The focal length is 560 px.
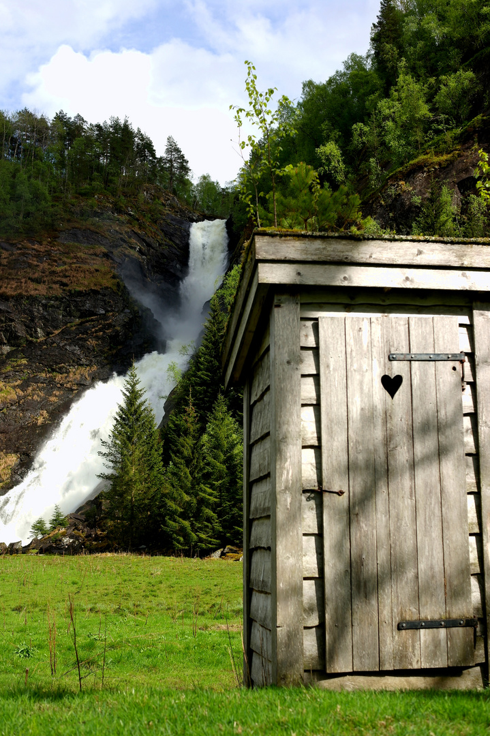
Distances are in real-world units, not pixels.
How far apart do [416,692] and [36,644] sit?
7.65 meters

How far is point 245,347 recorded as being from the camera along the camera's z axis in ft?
16.0

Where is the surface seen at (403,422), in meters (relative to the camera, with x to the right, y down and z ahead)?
(1.05, 0.36, 3.68)

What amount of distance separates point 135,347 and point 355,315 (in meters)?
48.1

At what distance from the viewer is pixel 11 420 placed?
41500 millimetres

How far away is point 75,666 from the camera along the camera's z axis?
7227 mm

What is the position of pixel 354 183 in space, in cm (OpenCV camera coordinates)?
(804, -1351, 4075)

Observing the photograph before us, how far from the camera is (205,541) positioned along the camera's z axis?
88.3ft

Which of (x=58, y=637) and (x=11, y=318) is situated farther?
(x=11, y=318)

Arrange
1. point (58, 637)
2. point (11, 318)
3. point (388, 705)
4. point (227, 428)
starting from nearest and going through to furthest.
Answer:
point (388, 705) < point (58, 637) < point (227, 428) < point (11, 318)

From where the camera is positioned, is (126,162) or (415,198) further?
(126,162)

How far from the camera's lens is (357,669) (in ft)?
10.8

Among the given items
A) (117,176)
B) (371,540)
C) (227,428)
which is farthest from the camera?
(117,176)

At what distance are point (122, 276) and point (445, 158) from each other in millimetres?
34990

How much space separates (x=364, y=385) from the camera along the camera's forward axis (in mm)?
3697

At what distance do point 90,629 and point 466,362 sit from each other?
911cm

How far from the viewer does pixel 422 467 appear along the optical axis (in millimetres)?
3643

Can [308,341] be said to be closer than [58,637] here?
Yes

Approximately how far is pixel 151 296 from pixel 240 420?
2774cm

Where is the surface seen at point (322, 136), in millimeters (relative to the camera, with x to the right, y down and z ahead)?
(6519, -19413, 46656)

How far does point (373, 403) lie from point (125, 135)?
80.6 metres

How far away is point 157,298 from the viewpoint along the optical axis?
2240 inches

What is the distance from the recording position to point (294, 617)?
131 inches
